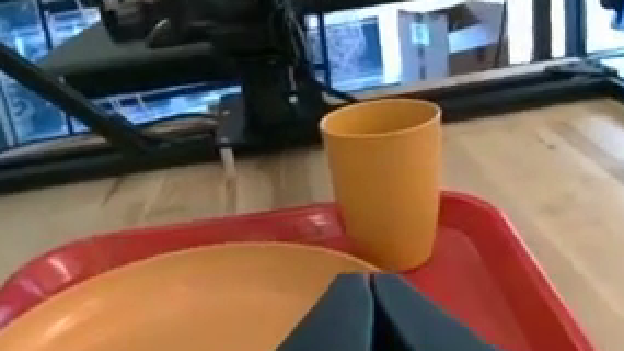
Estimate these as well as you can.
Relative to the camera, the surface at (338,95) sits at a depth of 31.8 in.
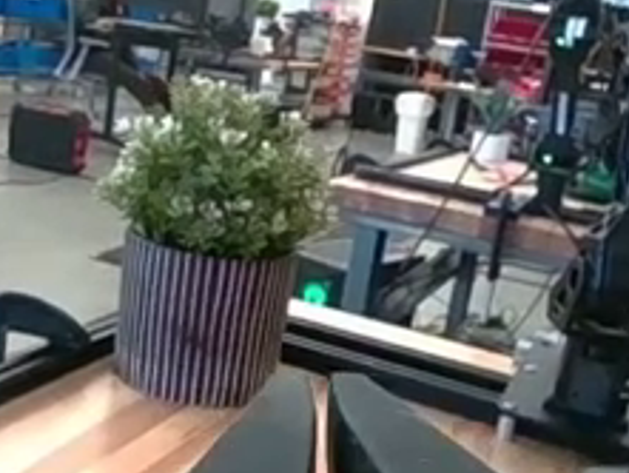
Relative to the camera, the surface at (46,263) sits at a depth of 164.3 in.
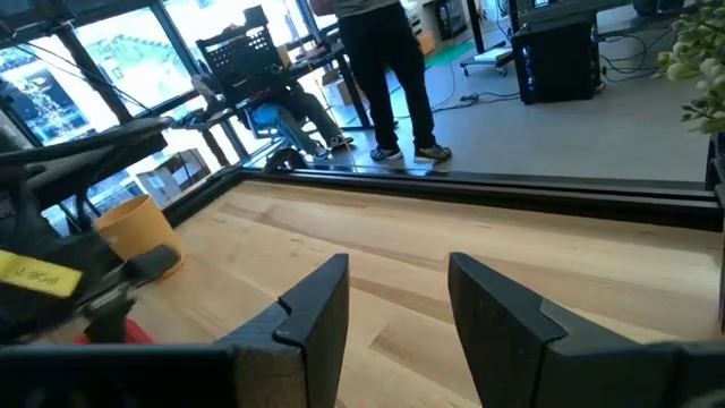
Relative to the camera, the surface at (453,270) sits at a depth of 4.0 in.
